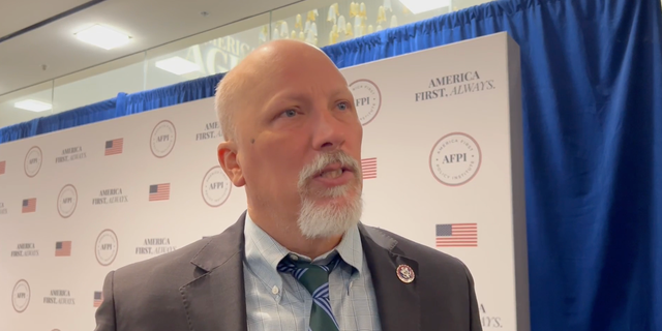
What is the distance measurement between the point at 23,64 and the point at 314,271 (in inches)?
199

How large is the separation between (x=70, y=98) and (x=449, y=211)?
4.57m

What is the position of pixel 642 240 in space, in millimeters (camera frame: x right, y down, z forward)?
(1358, 327, 2086)

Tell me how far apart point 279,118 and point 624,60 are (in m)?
1.89

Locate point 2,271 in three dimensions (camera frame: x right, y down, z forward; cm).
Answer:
(-279, 90, 407)

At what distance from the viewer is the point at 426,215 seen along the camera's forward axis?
83.1 inches

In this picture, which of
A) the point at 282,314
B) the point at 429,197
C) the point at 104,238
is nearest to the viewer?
the point at 282,314

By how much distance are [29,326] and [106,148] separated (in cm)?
158

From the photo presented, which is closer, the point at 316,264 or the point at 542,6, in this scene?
the point at 316,264

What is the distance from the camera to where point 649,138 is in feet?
6.91

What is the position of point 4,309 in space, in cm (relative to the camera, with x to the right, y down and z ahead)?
(-271, 120, 398)

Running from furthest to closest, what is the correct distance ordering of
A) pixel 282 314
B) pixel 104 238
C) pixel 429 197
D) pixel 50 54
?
pixel 50 54
pixel 104 238
pixel 429 197
pixel 282 314

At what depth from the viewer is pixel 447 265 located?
1.11 meters

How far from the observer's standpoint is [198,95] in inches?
149

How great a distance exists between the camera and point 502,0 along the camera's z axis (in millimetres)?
2592

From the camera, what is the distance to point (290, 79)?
103 centimetres

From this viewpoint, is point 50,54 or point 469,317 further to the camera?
point 50,54

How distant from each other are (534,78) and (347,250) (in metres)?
1.79

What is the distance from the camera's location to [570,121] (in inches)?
89.9

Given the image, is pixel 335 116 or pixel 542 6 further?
pixel 542 6

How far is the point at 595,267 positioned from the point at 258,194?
177 centimetres

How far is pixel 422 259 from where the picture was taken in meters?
1.10

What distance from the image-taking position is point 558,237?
225 cm
